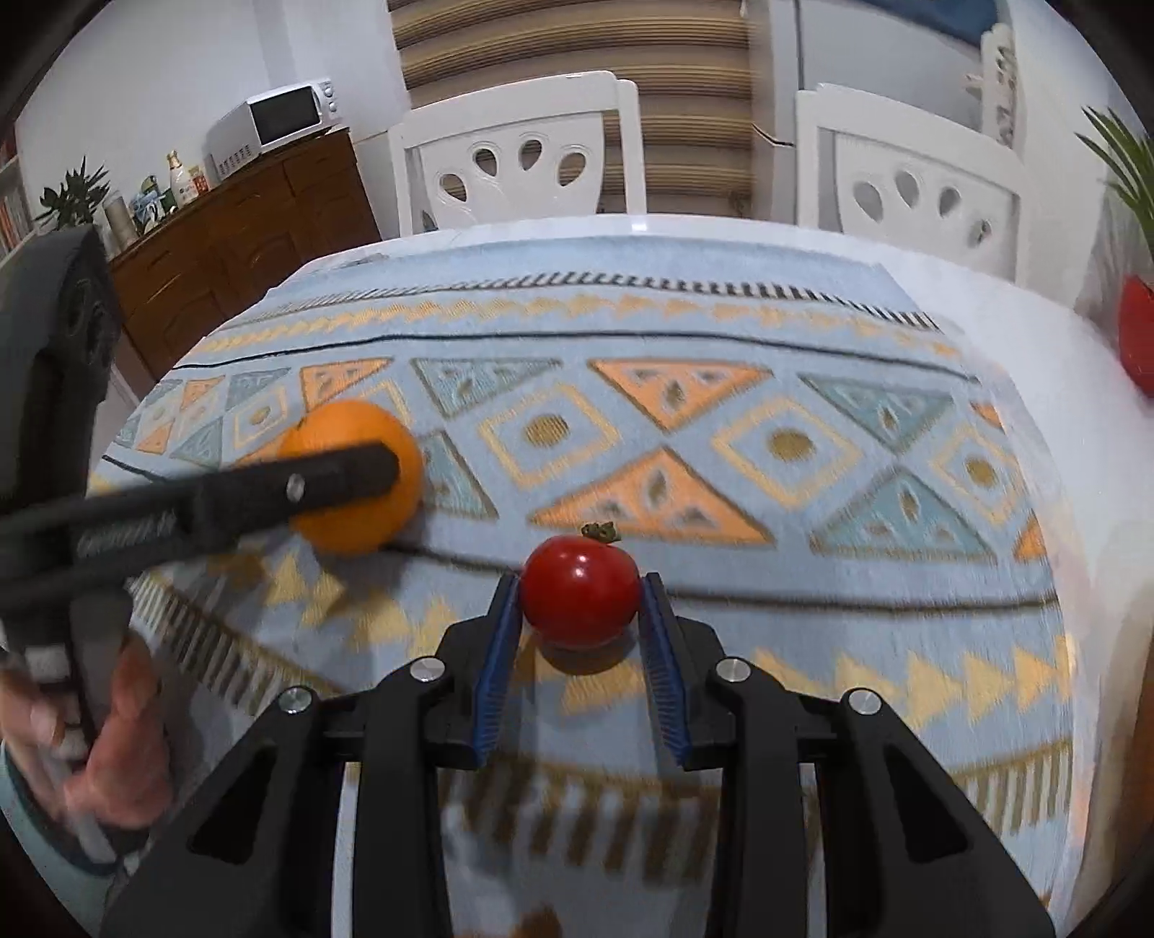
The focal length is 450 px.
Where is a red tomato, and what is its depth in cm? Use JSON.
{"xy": [578, 584], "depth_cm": 10.5}
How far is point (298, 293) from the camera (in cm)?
38.8
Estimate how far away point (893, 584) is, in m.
0.122
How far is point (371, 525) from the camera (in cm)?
13.8
